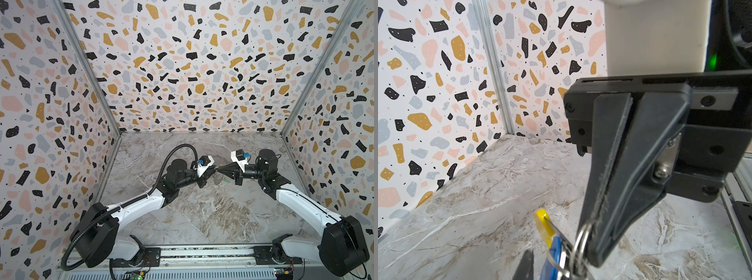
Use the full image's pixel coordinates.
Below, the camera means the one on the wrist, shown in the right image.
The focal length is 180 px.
Q: What's the z-distance of the blue tag @ <550, 268> from the camera (m)?
A: 0.081 meters.
Q: Give the lateral move that would center the gripper on the blue tag @ <550, 268>. Give it in m.
A: Right 0.003 meters.
